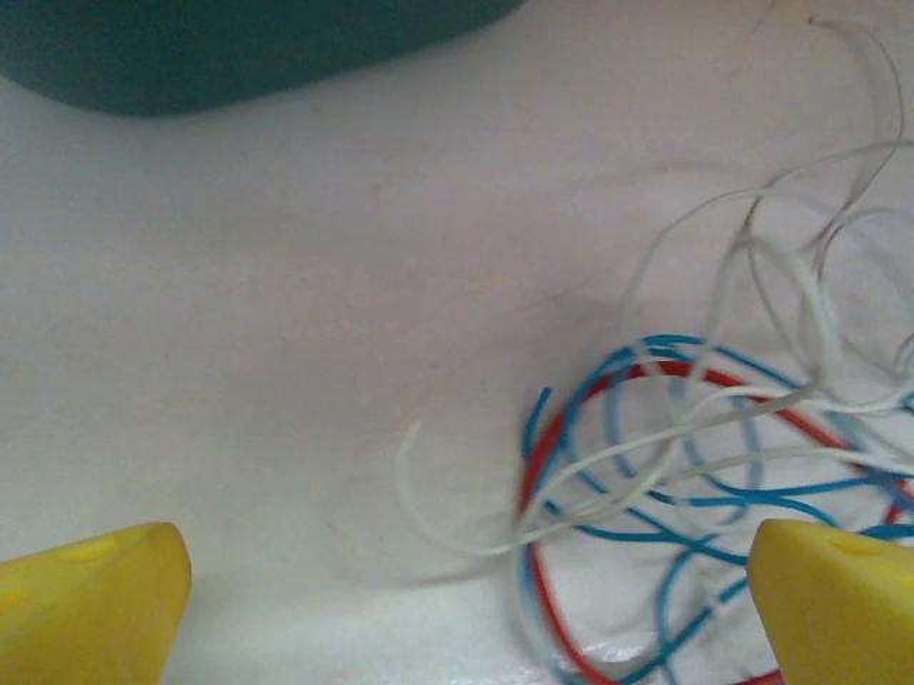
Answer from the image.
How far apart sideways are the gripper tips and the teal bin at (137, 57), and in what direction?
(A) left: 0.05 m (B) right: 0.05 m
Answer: (A) left: 0.05 m
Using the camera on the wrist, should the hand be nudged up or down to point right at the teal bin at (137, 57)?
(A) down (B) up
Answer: (B) up
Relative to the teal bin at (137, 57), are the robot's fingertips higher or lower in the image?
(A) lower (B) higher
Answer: (A) lower
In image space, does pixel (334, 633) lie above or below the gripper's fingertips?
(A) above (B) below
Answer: (B) below
